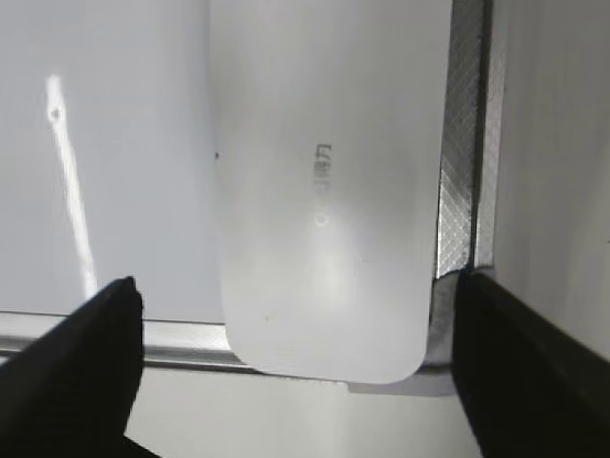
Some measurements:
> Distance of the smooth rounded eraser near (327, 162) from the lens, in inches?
Approximately 5.9 inches.
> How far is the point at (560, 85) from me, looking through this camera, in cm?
I'd estimate 16.8 centimeters.
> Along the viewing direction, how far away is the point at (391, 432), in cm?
22.0 centimeters from the camera.
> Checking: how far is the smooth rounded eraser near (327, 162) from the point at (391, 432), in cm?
approx 12.4 centimeters
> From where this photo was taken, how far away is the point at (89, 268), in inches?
It's roughly 8.3 inches from the lens.
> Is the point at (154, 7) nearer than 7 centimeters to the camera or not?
nope
